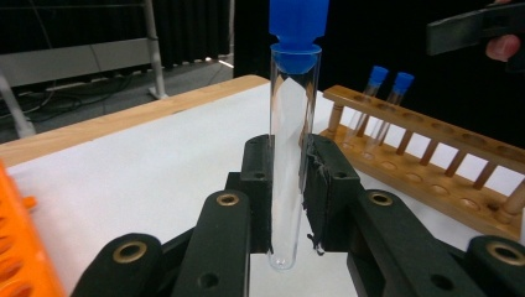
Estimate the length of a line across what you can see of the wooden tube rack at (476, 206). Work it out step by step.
Real size ≈ 9.0 cm
Edges: (410, 195), (437, 121)
Size in the image = sqrt((437 - 410)^2 + (195 - 121)^2) = 79 px
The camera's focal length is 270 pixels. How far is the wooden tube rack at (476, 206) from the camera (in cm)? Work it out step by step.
Depth = focal length * real size / size in the image = 270 * 9.0 / 79 = 30.8 cm
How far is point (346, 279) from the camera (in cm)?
22.6
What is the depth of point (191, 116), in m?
0.429
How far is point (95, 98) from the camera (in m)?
1.738
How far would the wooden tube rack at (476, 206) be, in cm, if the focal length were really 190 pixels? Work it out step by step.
Depth = focal length * real size / size in the image = 190 * 9.0 / 79 = 21.6 cm
